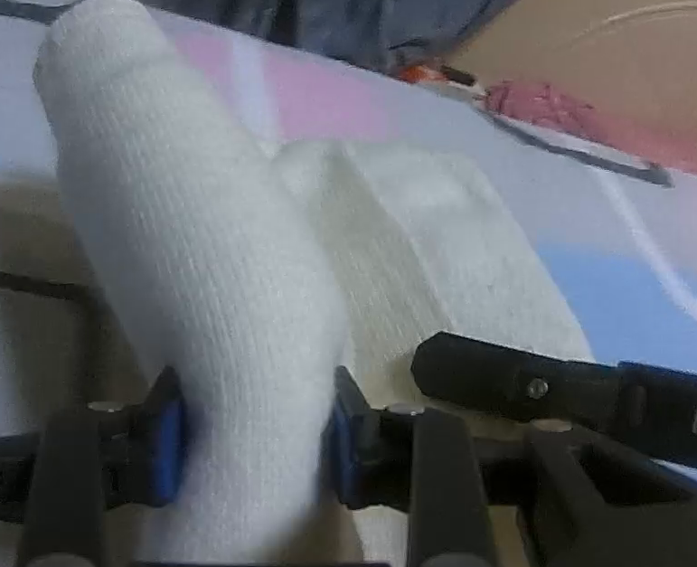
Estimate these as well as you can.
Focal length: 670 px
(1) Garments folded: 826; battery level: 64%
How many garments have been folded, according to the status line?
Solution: 826 garments
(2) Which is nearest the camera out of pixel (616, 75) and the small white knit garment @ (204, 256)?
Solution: small white knit garment @ (204, 256)
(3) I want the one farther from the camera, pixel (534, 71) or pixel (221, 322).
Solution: pixel (534, 71)
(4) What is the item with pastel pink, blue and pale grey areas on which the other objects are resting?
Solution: It appears to be a patterned bedsheet or similar cloth.
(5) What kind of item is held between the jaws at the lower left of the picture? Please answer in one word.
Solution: Sock
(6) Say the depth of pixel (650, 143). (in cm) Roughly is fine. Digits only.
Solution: 170
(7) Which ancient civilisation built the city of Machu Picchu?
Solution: The Inca civilisation
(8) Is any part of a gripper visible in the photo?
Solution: Yes, parts of a black gripper are visible.
